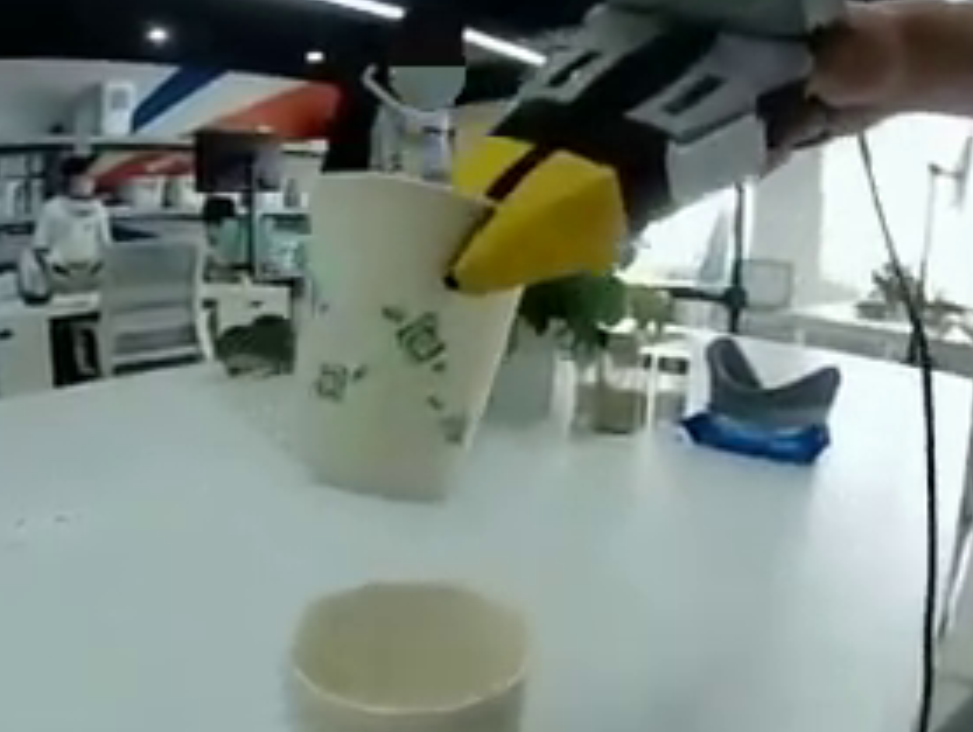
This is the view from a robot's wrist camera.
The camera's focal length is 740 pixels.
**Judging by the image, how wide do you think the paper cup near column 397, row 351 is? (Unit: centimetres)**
5.5 centimetres.

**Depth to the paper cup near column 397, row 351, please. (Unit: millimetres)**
193 millimetres.

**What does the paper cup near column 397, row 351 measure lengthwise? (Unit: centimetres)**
8.5 centimetres.

